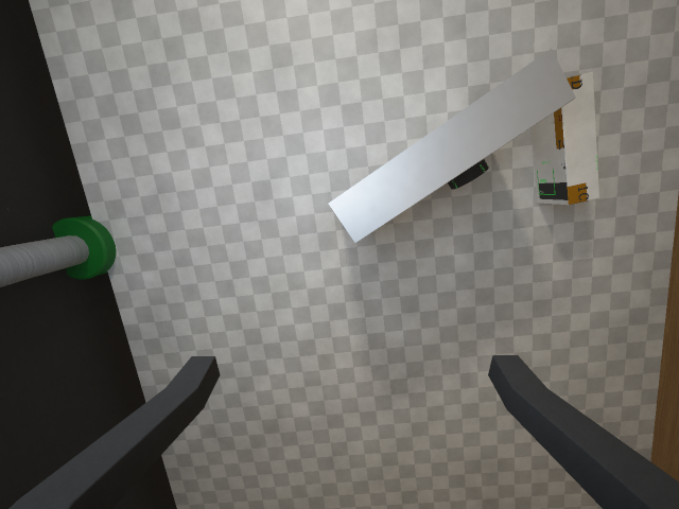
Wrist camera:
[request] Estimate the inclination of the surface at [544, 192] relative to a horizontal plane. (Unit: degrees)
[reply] 90
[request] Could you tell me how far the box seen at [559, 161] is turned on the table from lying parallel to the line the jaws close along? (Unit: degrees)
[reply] 79
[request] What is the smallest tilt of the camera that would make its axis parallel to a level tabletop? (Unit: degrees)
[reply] 78
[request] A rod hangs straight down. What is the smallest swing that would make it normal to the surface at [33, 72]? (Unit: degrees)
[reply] 90
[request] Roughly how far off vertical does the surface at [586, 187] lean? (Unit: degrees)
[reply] 90
